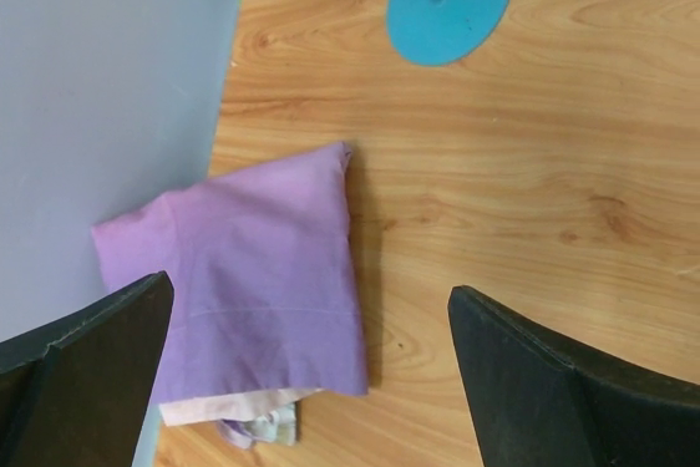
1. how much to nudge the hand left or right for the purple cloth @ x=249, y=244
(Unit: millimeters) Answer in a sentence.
The side-to-side move that centers the gripper on the purple cloth @ x=249, y=244 is 37 mm to the left.
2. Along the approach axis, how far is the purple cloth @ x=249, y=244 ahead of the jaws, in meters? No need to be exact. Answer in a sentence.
For the fingertips to be even with the purple cloth @ x=249, y=244, the arm must advance 0.10 m.
